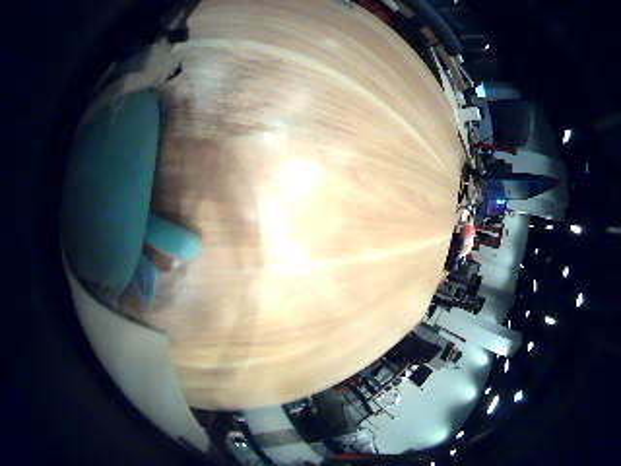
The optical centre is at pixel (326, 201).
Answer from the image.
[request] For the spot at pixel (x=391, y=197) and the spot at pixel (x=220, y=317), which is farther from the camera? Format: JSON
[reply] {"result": "spot at pixel (x=391, y=197)"}
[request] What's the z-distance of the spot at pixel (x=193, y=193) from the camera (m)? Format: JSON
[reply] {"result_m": 0.063}
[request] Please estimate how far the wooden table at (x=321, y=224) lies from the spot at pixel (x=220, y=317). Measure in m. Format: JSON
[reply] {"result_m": 0.105}
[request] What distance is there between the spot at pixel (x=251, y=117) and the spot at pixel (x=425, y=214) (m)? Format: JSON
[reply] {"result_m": 0.257}
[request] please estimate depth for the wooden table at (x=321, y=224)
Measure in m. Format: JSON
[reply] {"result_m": 0.107}
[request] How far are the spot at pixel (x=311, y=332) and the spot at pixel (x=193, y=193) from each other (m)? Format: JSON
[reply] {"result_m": 0.158}
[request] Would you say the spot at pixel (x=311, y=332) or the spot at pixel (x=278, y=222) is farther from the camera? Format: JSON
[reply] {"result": "spot at pixel (x=311, y=332)"}
